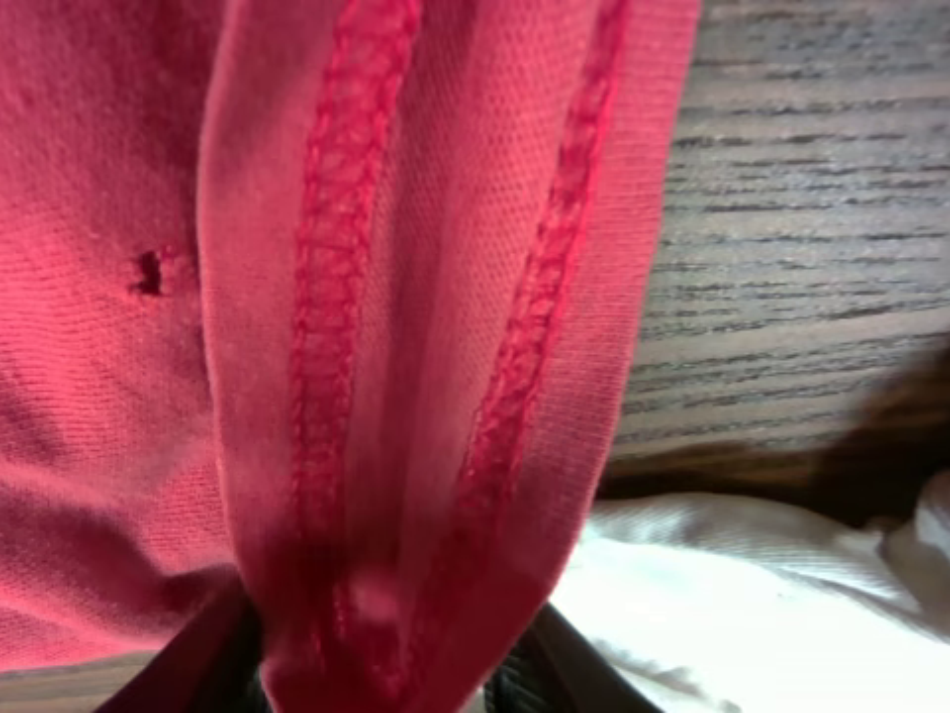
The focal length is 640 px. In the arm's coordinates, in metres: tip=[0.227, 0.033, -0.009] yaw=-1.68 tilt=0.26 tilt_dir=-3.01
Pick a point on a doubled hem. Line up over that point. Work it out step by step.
Doubled hem: at (337, 298)
Going straight down, the gripper lands at: (388, 590)
Error right in the image ≈ -0.004 m
Error up in the image ≈ 0.050 m
Image right, in the arm's axes = (cos(yaw), sin(yaw)) = (cos(-1.68), sin(-1.68)) = (-0.109, -0.994)
Image up, in the arm's axes = (-sin(yaw), cos(yaw)) = (0.994, -0.109)
Move = error right × image right + error up × image up = -0.004 × (-0.109, -0.994) + 0.050 × (0.994, -0.109) = (0.050, -0.001) m
Target = tip + move = (0.227, 0.033) + (0.050, -0.001) = (0.277, 0.032) m
Length of the move = √(0.050² + (-0.001)²) = 0.050 m
Lined up before moving (within 0.02 m)? 0.050 ≥ 0.02, so no
